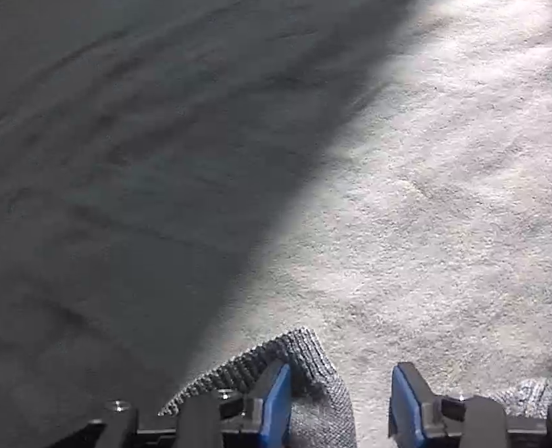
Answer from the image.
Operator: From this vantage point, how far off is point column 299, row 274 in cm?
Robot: 19.4 cm.
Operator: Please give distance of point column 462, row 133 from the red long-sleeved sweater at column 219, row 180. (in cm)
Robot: Not in the image.
